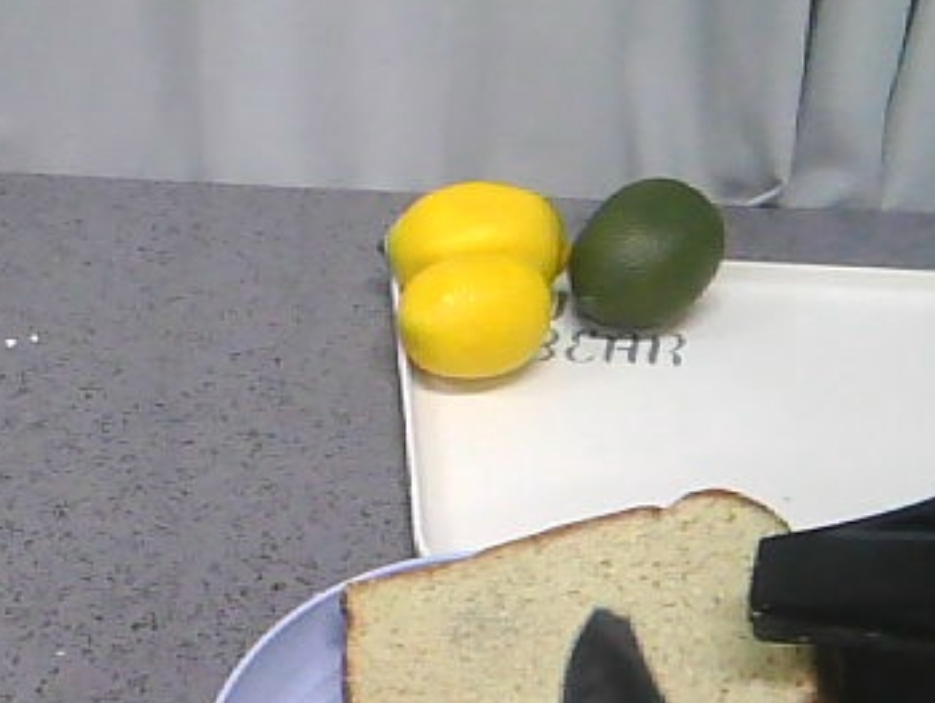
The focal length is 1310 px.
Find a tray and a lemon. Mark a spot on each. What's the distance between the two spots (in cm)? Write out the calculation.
Tray: at (821, 391), depth ≈ 61.6 cm
Lemon: at (476, 311), depth ≈ 57.9 cm
Difference across the image ≈ 16.9 cm
Depth difference = 61.6 - 57.9 = 3.7 cm
Distance = sqrt(difference across the image^2 + depth difference^2) = sqrt(16.9^2 + 3.7^2) = 17.3 cm
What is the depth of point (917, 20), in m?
0.714
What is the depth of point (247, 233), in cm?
72.1
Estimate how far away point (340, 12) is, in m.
0.705
